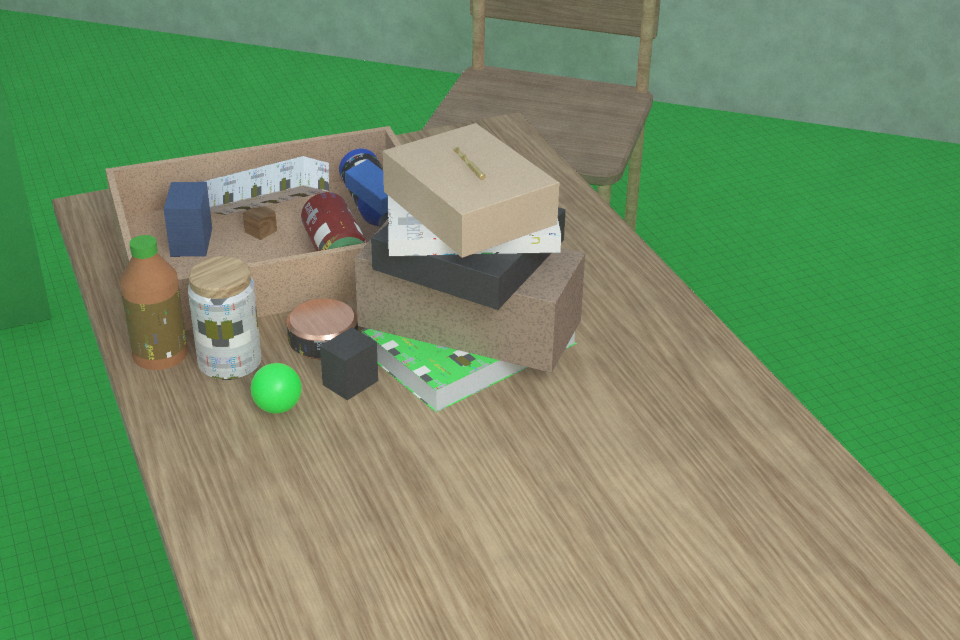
What's the depth to the jar at [224, 318] (metres)? A rough figure will do. Number only. 1.5
How far does the camera sit from the block at [349, 363] (metres)? A rough figure will do. Number only. 1.5
In this picture, how far from the camera is the can at [318, 324] (metres)? A rough figure will do. Number only. 1.6
